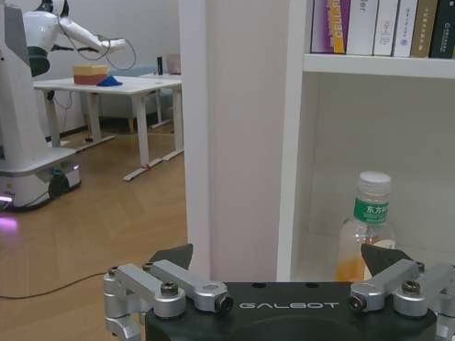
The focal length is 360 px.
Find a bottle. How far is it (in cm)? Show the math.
Position in the image: (366, 226)
Edges: (342, 224), (390, 229)
Size in the image = √((390 - 342)² + (229 - 224)²) = 48 px
Physical size ≈ 6.1 cm
Distance from the camera = focal length × physical size / size in the image = 360 × 6.1 / 48 = 45.8 cm
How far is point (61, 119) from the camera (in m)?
3.696
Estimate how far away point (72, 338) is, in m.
1.390
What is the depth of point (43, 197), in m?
2.418
